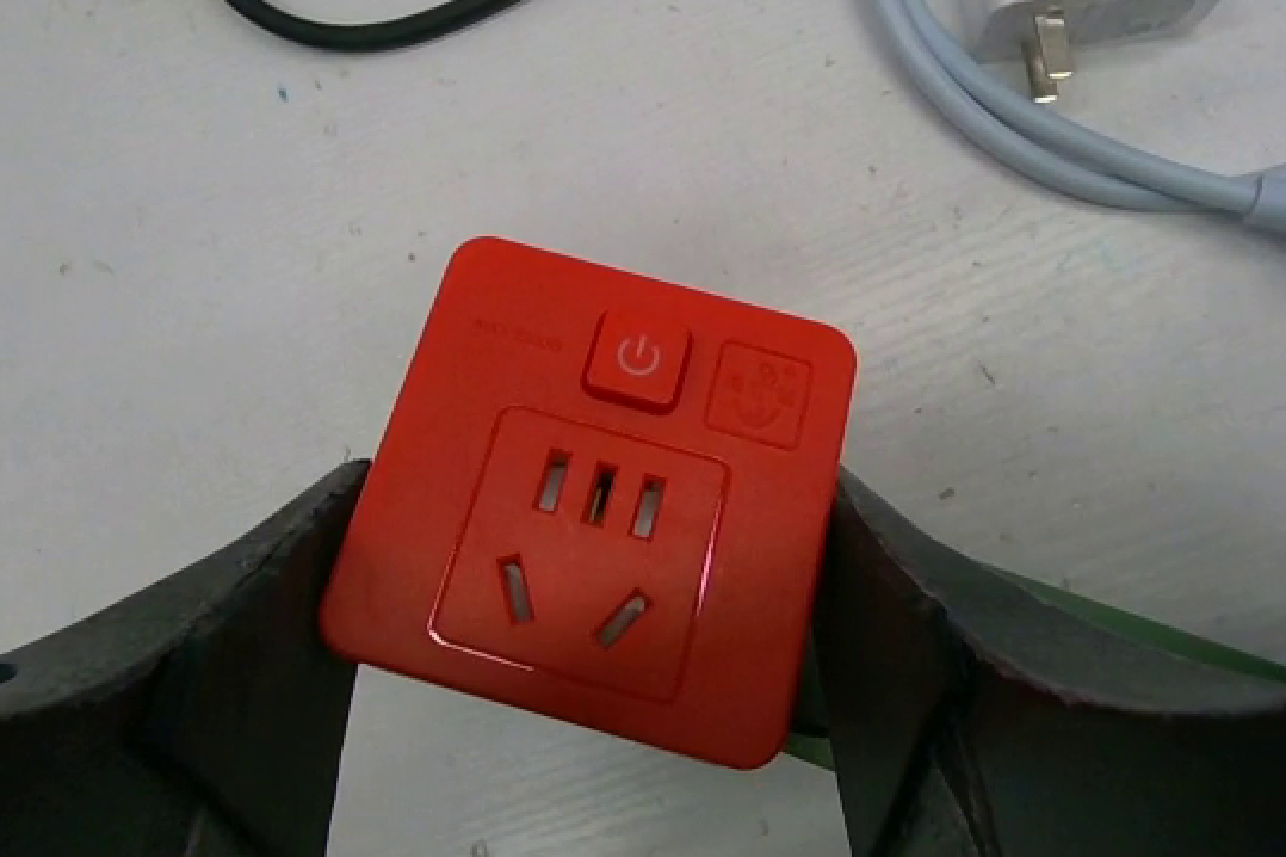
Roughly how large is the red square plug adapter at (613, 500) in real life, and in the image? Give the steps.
Physical size ~ 5.8 cm
Endpoints: (385, 436), (820, 558)
Size in pixels = sqrt((820 - 385)**2 + (558 - 436)**2) = 452 px
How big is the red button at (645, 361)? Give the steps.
Physical size ~ 1.2 cm
Endpoints: (594, 348), (684, 371)
Size in pixels = sqrt((684 - 594)**2 + (371 - 348)**2) = 93 px
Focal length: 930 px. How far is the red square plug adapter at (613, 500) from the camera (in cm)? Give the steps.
Depth = focal length * physical size / size in pixels = 930 * 5.8 / 452 = 11.9 cm
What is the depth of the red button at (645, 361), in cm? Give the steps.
Depth = focal length * physical size / size in pixels = 930 * 1.2 / 93 = 12.0 cm
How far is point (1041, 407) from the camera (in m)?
0.214
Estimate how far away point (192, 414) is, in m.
0.241
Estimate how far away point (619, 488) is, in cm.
11.9
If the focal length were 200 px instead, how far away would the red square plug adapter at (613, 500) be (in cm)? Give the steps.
Depth = focal length * physical size / size in pixels = 200 * 5.8 / 452 = 2.6 cm
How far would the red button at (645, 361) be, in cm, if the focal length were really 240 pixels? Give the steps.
Depth = focal length * physical size / size in pixels = 240 * 1.2 / 93 = 3.1 cm
